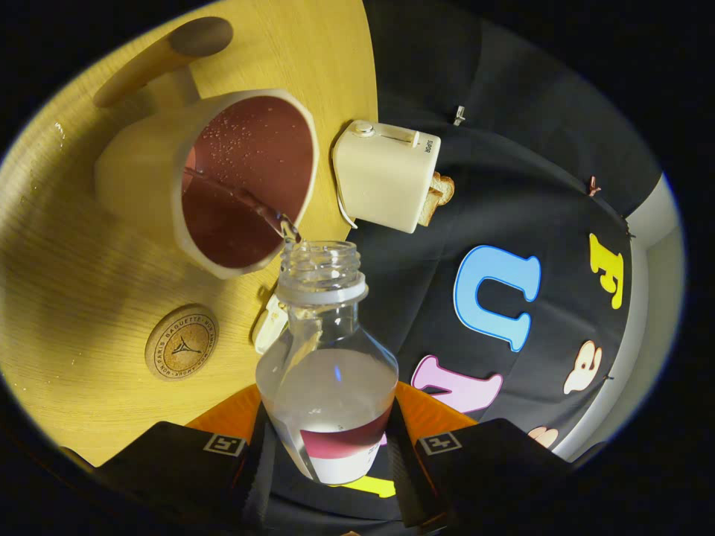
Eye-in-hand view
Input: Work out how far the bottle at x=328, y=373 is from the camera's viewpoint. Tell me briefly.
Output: Depth: 8.0cm.
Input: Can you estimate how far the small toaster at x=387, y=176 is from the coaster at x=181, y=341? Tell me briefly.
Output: Straight line: 34.2cm.
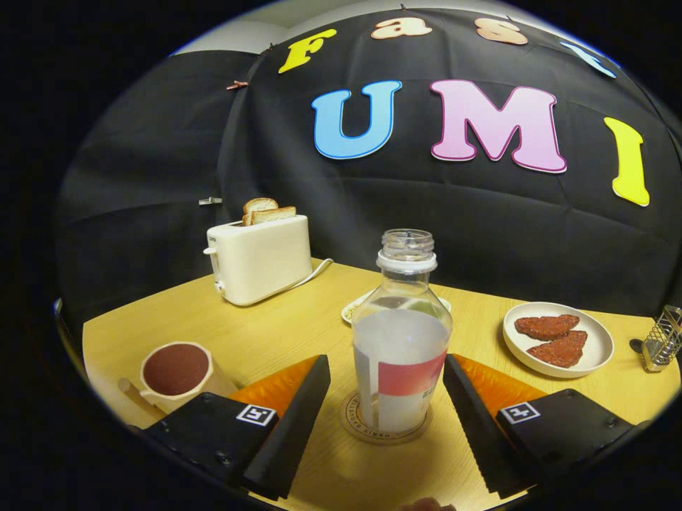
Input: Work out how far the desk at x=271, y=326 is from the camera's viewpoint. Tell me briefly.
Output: Depth: 34.9cm.
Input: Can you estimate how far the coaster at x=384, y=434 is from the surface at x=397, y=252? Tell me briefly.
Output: Straight line: 16.9cm.
